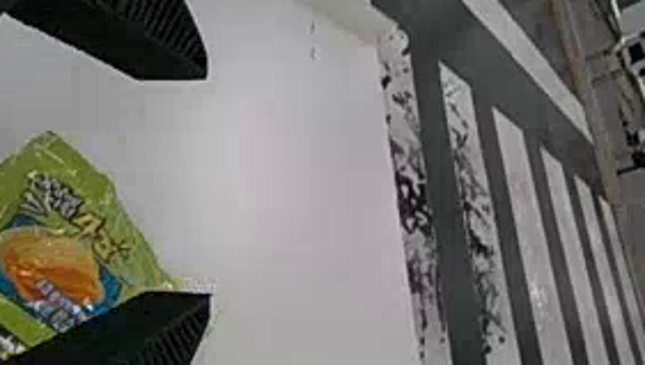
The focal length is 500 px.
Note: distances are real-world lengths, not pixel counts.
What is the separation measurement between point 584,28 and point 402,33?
5.82m

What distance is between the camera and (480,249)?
2547 mm

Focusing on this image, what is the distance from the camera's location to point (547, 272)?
323.2 centimetres

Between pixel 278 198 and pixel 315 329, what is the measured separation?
12.8 centimetres

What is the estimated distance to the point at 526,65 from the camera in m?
4.45

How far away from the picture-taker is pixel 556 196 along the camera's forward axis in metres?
3.92

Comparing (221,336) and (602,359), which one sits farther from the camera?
(602,359)

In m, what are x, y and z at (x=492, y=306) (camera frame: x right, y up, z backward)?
(0.867, -0.633, -2.454)

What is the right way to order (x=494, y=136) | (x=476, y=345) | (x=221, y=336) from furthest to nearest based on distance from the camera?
(x=494, y=136) → (x=476, y=345) → (x=221, y=336)

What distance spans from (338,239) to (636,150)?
6.78 m

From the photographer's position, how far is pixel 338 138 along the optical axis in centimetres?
58.7

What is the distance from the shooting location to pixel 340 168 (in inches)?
22.53

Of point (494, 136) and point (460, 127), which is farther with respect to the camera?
point (494, 136)

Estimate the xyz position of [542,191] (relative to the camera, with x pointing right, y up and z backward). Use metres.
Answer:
(1.699, -0.071, -3.670)

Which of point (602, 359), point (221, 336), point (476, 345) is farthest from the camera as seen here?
point (602, 359)

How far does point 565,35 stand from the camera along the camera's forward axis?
6.38m

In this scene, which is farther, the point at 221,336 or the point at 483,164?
the point at 483,164

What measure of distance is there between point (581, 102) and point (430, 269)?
5.15m

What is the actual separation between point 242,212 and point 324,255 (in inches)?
4.16

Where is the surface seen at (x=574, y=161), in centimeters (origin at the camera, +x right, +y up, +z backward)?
(260.3, 21.4, -486.6)

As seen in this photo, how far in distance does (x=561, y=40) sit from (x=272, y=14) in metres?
6.87

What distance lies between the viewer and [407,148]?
228.1 centimetres

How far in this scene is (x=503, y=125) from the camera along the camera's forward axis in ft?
11.27
